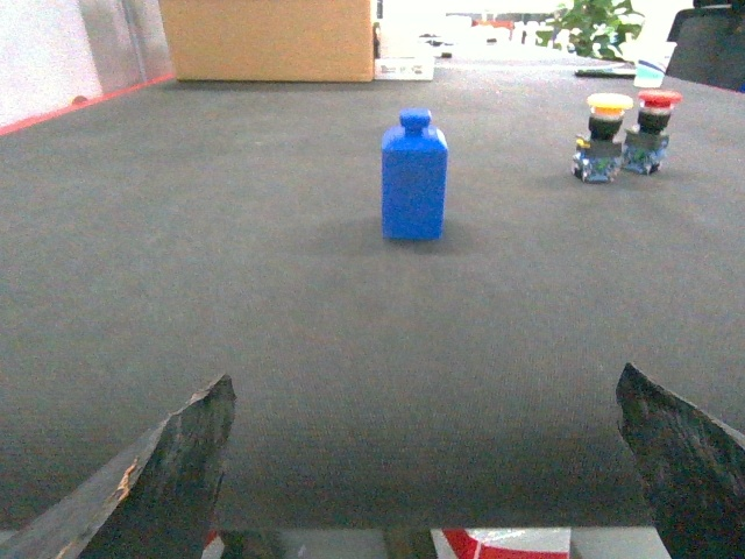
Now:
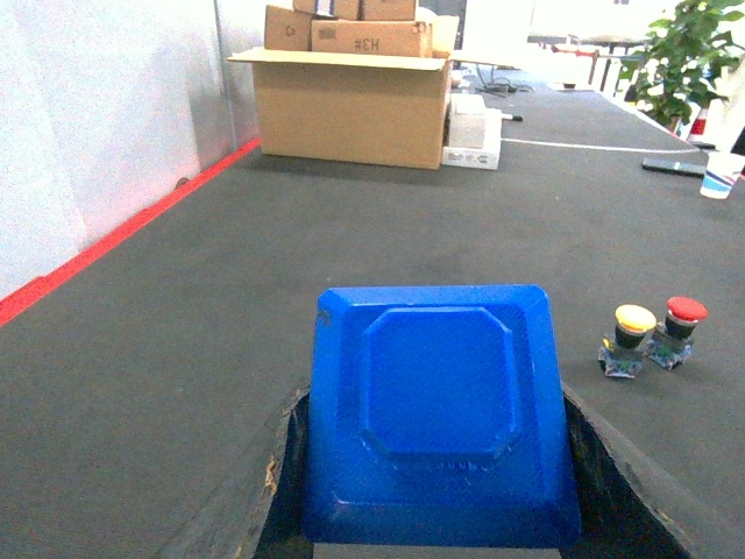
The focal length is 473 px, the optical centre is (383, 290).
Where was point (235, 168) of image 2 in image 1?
[145, 90]
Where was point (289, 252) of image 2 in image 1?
[210, 133]
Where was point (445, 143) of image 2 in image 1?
[376, 56]
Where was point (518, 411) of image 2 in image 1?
moved
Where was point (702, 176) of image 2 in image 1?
[634, 75]
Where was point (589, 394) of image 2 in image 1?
[569, 192]
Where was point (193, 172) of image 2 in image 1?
[93, 91]
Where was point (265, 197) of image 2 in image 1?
[181, 103]
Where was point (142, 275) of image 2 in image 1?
[25, 155]
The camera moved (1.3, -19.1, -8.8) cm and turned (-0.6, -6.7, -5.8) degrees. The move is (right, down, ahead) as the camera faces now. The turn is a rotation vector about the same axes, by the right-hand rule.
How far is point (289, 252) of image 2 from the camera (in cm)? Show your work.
Same point in image 1: (210, 133)
Lens distortion: small
With the camera's turn undone = (210, 133) rotated by (0.6, 6.7, 5.8) degrees = (286, 119)
Parallax in y = 119 - 252 = -133 px
Pixels from centre = 119 - 290 = -171 px
Depth = (focal length · move down - pixels from centre · move ahead) / parallax = (473 · (-19.1) - (-171) · (-8.8)) / (-133) = (-9034.3 - 1504.8) / (-133) = -10539.1 / (-133) = 79.2 cm
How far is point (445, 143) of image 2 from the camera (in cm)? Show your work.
Same point in image 1: (376, 56)
Lens distortion: small
With the camera's turn undone = (376, 56) rotated by (0.6, 6.7, 5.8) degrees = (456, 51)
Parallax in y = 51 - 143 = -92 px
Pixels from centre = 51 - 290 = -239 px
Depth = (focal length · move down - pixels from centre · move ahead) / parallax = (473 · (-19.1) - (-239) · (-8.8)) / (-92) = (-9034.3 - 2103.2) / (-92) = -11137.5 / (-92) = 121.1 cm
